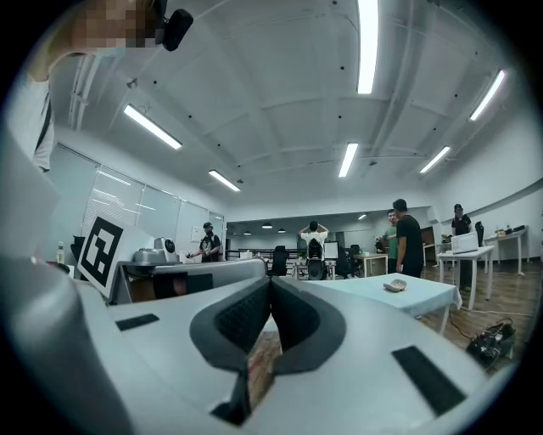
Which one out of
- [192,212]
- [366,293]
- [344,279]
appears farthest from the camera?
[192,212]

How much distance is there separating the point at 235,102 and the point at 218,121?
636 millimetres

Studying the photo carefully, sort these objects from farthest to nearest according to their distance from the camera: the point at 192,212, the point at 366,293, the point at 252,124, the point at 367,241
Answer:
the point at 367,241 > the point at 192,212 > the point at 252,124 > the point at 366,293

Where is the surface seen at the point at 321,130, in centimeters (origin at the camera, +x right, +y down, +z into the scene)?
(119.5, -202.4, 258.0)

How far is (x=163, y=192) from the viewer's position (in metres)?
2.71

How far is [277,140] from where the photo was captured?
119.09 inches

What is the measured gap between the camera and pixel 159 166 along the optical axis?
2705mm

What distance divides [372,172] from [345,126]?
7.553 feet

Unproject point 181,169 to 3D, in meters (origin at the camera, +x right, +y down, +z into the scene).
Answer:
(-2.688, -1.415, 3.312)

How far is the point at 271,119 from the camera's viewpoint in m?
2.41

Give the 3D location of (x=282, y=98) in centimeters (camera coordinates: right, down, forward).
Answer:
(23.5, -220.9, 191.1)

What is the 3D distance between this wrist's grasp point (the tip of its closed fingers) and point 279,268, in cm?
364.1

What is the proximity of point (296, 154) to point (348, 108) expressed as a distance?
1816 millimetres

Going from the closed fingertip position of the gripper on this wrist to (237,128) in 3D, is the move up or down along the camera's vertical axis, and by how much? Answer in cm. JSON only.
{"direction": "up", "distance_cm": 210.2}

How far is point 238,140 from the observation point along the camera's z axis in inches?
117.49

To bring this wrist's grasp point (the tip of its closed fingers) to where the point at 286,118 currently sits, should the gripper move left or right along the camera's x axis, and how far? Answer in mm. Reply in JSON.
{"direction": "right", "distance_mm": 351}

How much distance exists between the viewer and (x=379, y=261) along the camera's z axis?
16.828 feet

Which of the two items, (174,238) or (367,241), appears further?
(367,241)

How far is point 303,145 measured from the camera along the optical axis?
123.64 inches

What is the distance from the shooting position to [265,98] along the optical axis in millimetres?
1923

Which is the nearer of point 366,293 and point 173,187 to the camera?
point 366,293

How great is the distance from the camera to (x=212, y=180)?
4297 millimetres

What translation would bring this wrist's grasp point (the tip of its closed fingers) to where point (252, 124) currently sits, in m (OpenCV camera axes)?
(-0.401, -2.119, 2.408)

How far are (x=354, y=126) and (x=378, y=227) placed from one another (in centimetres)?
550.6

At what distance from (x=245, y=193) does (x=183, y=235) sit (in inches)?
111.67

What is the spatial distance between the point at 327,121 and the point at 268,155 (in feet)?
6.07
